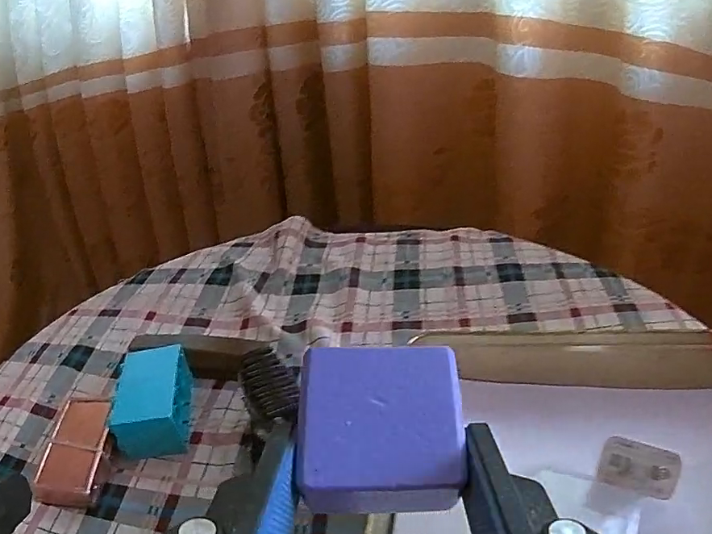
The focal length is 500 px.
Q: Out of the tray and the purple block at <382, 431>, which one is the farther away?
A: The tray is further away.
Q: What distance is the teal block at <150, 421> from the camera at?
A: Around 24.3 centimetres.
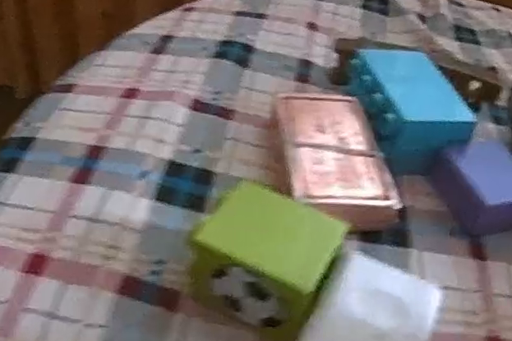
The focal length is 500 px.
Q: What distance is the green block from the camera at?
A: Around 14.5 centimetres.
